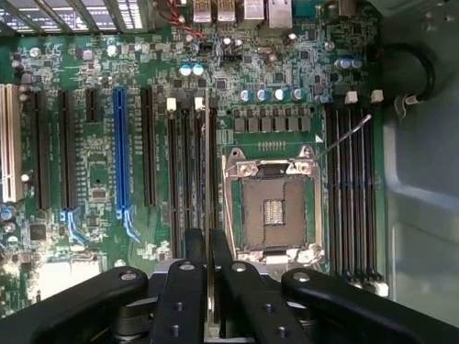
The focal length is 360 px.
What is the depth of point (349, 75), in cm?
28.5
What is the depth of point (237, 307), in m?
0.090
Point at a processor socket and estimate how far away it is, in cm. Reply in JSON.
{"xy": [269, 208], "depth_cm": 28.1}
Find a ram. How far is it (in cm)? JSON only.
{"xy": [199, 162], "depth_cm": 27.8}
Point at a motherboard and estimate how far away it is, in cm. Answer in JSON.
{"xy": [114, 61], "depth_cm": 27.8}
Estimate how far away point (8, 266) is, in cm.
27.4
